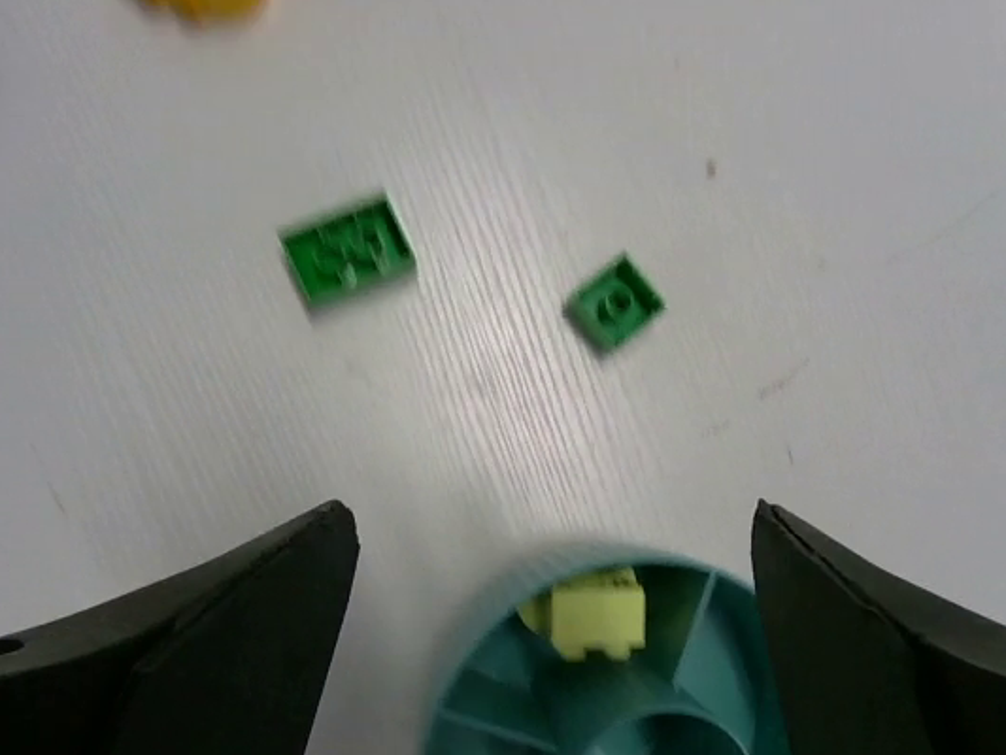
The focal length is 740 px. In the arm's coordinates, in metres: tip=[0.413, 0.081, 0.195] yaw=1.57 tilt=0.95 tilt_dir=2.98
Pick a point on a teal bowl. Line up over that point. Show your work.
Teal bowl: pixel (538, 729)
Where the gripper would land: (480, 493)
Gap right in the image ≈ 0.012 m
Gap up in the image ≈ -0.072 m
Image right, in the arm's axes = (cos(yaw), sin(yaw)) = (cos(1.57), sin(1.57)) = (0.001, 1.000)
Image up, in the arm's axes = (-sin(yaw), cos(yaw)) = (-1.000, 0.001)
Move = gap right × image right + gap up × image up = 0.012 × (0.001, 1.000) + (-0.072) × (-1.000, 0.001) = (0.072, 0.012) m
Goal = tip + move = (0.413, 0.081) + (0.072, 0.012) = (0.485, 0.093) m
Length of the move = √(0.072² + 0.012²) = 0.073 m
Lined up already (within 0.02 m)? 0.073 ≥ 0.02, so no
